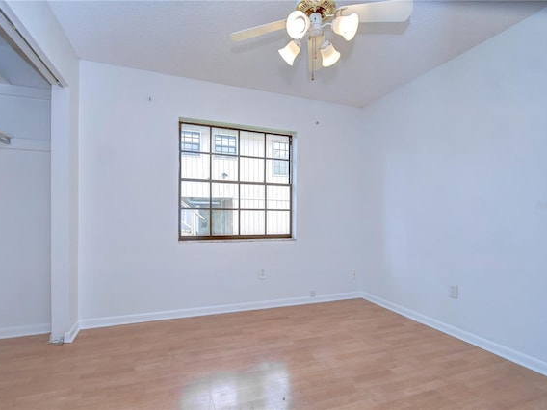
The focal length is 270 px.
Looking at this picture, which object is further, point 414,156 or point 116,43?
point 414,156

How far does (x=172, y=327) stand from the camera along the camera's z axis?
274cm

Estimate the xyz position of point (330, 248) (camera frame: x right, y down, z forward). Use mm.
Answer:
(803, 619, 3800)

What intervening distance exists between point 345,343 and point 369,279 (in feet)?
4.98

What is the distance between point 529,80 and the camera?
2.24 metres

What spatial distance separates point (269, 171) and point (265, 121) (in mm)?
657

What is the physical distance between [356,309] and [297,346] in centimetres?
132

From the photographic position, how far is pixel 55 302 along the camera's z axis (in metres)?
2.34

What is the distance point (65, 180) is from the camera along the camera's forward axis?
237cm

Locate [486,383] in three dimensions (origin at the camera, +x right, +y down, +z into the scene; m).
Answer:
(1.52, 1.28, 1.97)

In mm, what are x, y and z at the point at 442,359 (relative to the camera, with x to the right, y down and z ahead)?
(1399, 1284, 2271)

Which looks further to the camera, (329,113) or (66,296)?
(329,113)

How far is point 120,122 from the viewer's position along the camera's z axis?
9.27 ft

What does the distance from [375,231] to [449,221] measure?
1.04 m

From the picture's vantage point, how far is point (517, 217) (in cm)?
230

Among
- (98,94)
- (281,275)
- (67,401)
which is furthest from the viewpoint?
(281,275)

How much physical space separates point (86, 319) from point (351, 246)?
11.1 ft

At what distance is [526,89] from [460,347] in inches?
89.5

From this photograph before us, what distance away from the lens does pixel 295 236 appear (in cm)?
362

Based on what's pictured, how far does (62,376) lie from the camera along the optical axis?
1875 millimetres

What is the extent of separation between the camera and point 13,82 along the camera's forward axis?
2.46m

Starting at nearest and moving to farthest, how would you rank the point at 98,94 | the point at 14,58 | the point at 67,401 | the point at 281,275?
the point at 67,401, the point at 14,58, the point at 98,94, the point at 281,275

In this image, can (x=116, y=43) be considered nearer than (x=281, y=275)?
Yes
